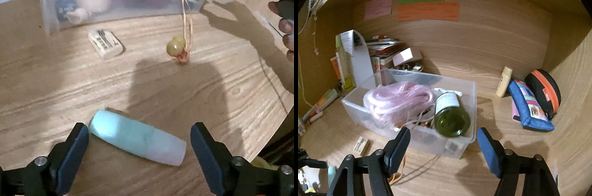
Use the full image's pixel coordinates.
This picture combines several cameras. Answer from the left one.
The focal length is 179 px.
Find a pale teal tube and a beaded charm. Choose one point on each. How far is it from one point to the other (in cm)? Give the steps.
Pale teal tube: at (137, 138), depth: about 11.6 cm
Beaded charm: at (178, 50), depth: about 19.1 cm
Difference in the image plane: about 8.4 cm
Depth difference = 19.1 - 11.6 = 7.5 cm
Total distance = sqrt(difference in the image plane^2 + depth difference^2) = sqrt(8.4^2 + 7.5^2) = 11.3 cm
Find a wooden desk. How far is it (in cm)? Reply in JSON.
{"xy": [4, 89], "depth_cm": 13.3}
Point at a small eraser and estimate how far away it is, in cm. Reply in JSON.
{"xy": [107, 41], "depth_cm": 18.2}
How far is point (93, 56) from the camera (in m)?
0.180
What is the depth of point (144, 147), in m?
0.114
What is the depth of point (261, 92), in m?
0.194
